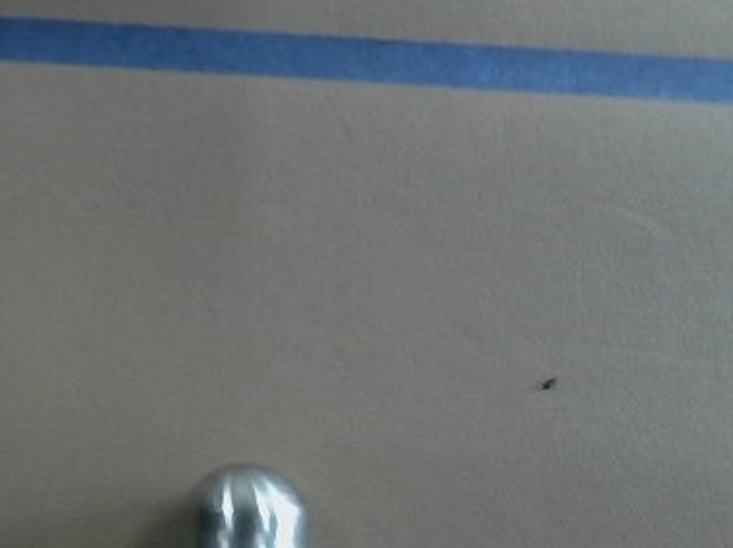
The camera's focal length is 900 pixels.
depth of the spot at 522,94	0.200 metres
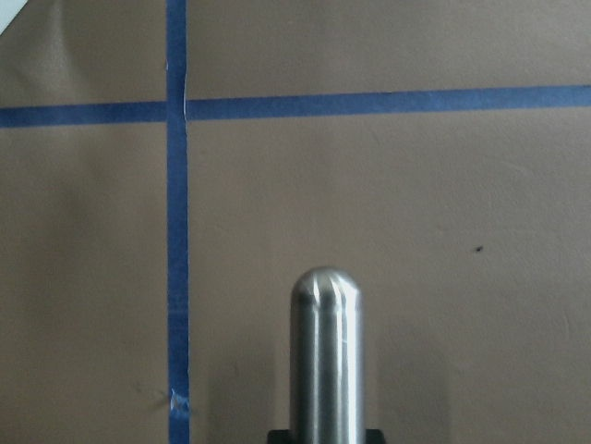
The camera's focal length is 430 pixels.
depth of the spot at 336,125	0.197 metres
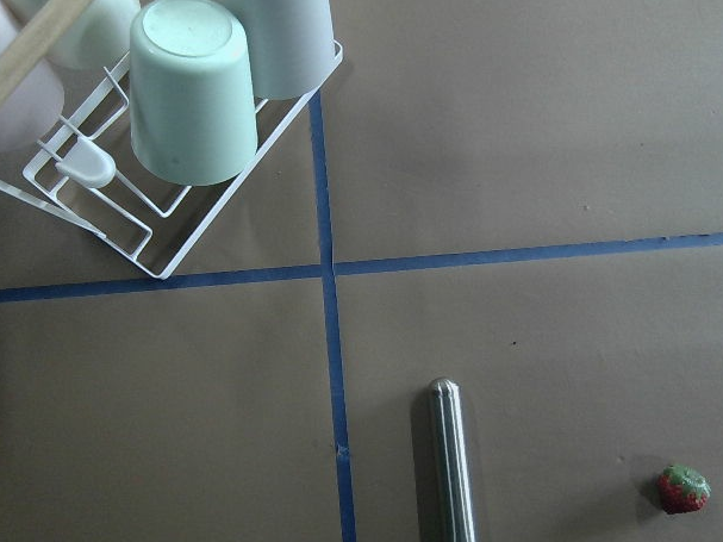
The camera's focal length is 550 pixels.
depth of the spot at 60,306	0.409 metres
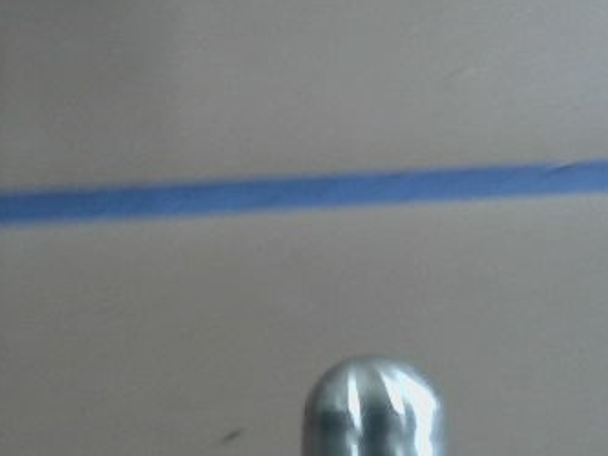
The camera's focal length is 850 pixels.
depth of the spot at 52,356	0.227 metres
